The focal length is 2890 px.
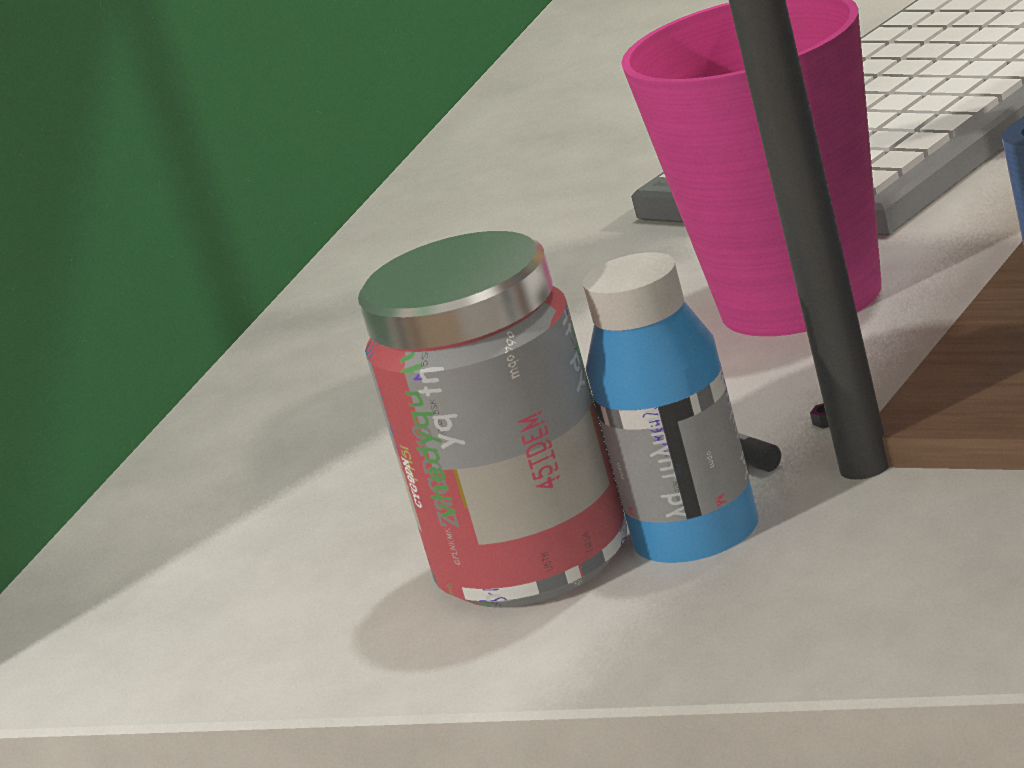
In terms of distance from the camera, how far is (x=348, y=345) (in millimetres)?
1180

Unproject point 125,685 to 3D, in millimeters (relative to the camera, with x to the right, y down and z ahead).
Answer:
(-128, 100, 955)

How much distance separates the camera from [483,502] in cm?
91.3

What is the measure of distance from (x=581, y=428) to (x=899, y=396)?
12.3 centimetres

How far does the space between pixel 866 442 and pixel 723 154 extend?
14.2cm

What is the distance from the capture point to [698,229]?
107.1cm

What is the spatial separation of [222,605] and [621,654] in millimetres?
168

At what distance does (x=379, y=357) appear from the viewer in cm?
91.2

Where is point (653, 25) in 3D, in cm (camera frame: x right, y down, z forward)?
(7.2, -18.3, 147.3)

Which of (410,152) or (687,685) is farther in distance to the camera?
(410,152)

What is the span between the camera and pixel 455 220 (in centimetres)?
128.3

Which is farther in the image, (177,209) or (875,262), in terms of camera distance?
(177,209)

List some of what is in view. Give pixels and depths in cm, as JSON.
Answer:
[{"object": "jar", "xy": [492, 419], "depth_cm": 90.1}]

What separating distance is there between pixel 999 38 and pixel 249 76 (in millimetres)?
328

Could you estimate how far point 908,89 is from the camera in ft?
4.054

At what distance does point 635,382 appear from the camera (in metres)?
0.908

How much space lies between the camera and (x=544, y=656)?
900mm

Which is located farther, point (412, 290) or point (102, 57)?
point (102, 57)
